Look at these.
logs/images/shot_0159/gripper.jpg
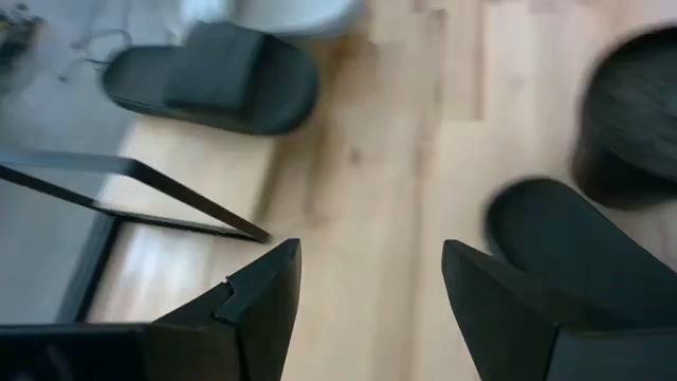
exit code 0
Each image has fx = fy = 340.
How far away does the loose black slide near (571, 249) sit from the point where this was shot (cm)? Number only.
27.2

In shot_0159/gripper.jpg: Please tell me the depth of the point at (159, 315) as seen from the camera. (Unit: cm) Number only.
37.1

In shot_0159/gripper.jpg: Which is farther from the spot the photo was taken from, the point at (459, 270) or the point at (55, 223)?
point at (55, 223)

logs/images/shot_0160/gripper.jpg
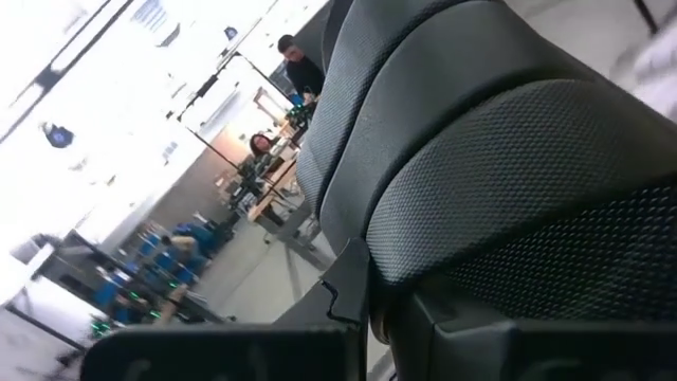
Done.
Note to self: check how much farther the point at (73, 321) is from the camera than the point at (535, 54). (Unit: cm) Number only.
322.2

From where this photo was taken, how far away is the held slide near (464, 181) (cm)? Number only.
8.0

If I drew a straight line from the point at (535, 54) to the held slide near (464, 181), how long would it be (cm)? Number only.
4.0

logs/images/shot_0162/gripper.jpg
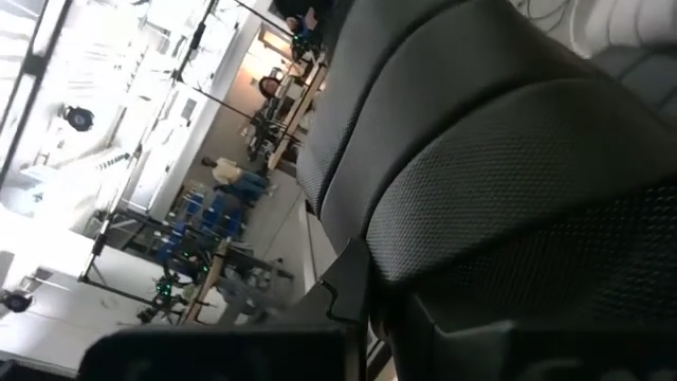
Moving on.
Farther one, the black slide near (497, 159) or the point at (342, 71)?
point at (342, 71)

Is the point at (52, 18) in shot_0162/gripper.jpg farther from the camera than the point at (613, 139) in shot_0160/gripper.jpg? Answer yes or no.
yes

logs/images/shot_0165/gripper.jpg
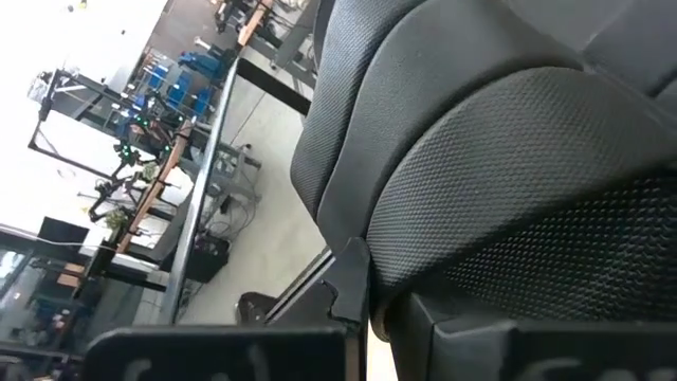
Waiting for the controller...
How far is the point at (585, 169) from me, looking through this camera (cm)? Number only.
6.7

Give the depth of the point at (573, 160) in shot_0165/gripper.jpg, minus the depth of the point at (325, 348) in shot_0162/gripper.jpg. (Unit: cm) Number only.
3.3

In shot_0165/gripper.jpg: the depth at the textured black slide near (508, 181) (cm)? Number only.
7.3

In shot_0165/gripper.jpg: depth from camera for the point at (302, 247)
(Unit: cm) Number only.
226.2

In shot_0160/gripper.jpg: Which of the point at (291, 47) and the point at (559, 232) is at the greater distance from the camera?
point at (291, 47)

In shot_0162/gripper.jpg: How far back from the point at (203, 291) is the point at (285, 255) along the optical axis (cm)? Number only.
120.9

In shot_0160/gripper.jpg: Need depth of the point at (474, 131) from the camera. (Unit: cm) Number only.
8.3

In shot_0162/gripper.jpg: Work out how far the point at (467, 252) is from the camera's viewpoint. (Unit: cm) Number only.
7.6

